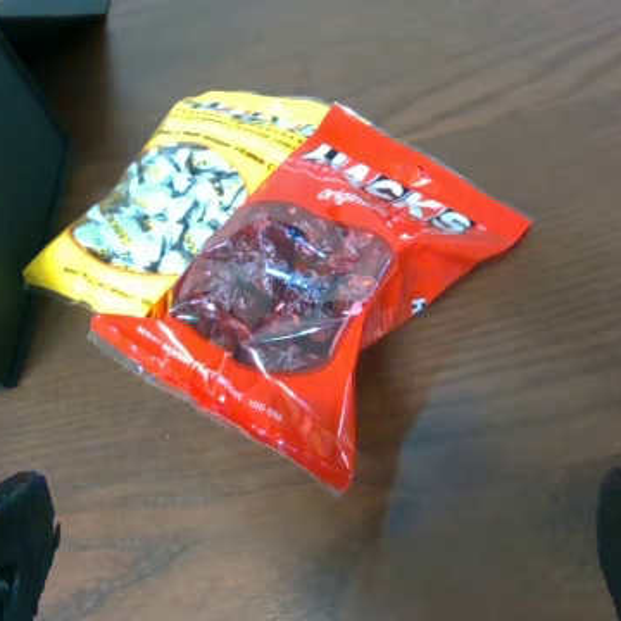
Q1. Which direction and how far sideways to align the fingertips with the yellow pack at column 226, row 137?
a) left: 4.7 cm
b) right: 4.7 cm
A1. a) left: 4.7 cm

Q2. How far forward of the tool tip is the yellow pack, along the tool axis?
a) 7.9 cm
b) 22.4 cm
c) 13.3 cm
A2. b) 22.4 cm

